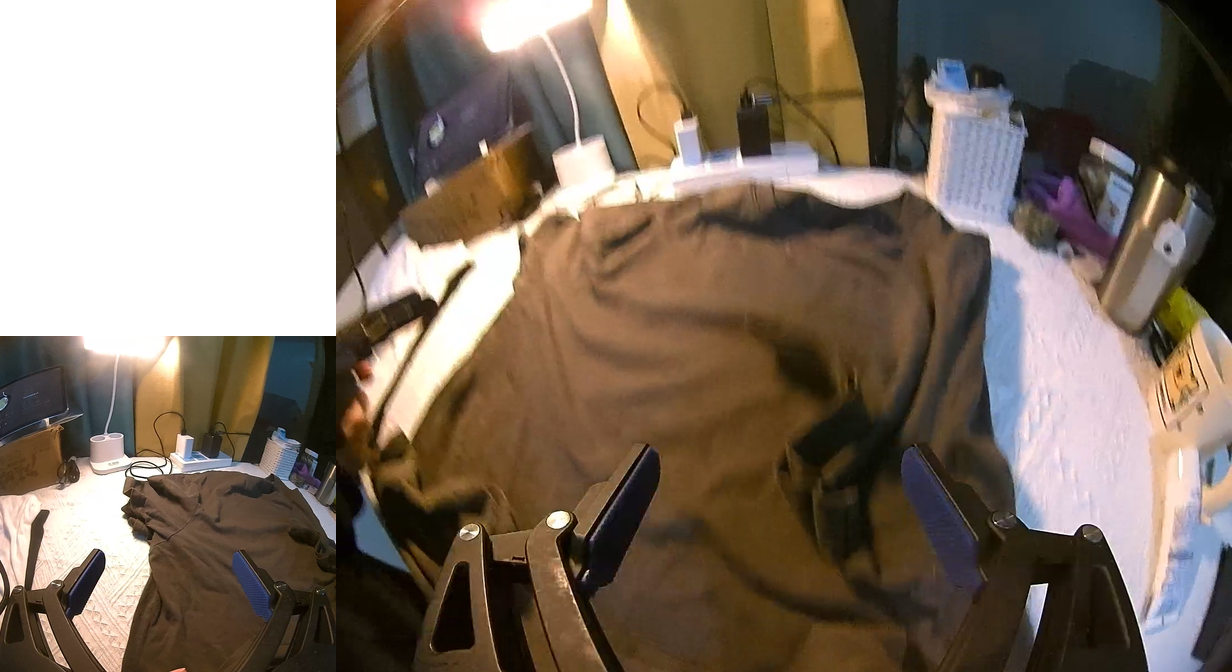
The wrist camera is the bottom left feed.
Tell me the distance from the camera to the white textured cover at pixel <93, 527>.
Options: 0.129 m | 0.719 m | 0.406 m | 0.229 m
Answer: 0.229 m
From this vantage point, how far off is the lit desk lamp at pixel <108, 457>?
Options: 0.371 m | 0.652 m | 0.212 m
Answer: 0.371 m
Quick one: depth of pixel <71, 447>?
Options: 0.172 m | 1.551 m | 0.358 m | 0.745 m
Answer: 0.358 m
